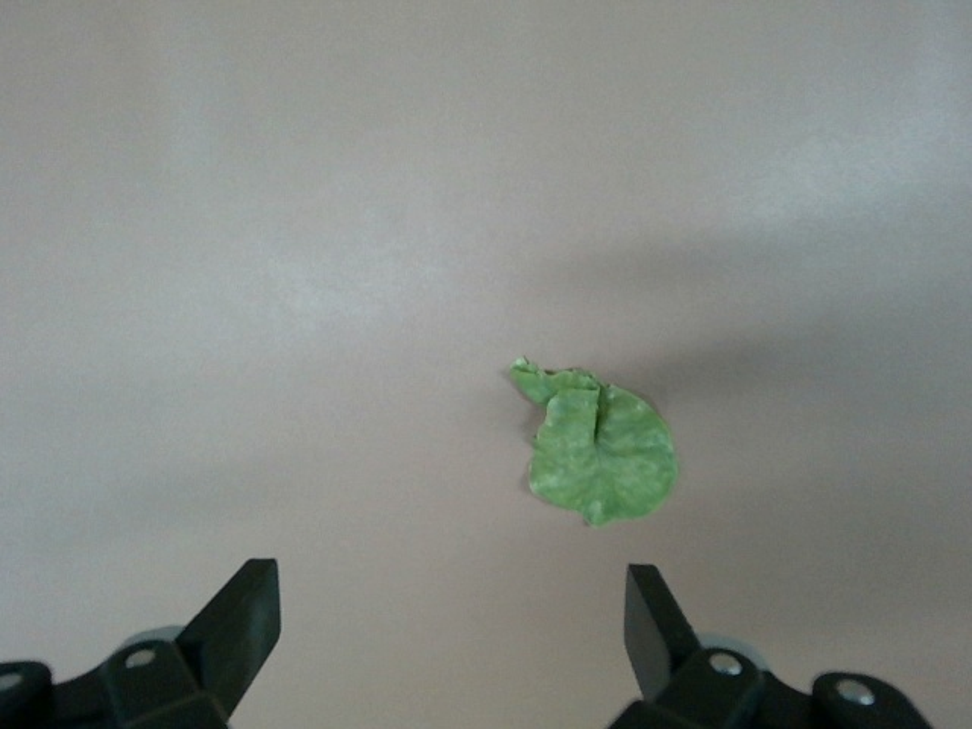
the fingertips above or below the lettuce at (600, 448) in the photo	Below.
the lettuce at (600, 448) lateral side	Right.
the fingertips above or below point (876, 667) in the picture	Above.
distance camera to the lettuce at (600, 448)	0.432 m.
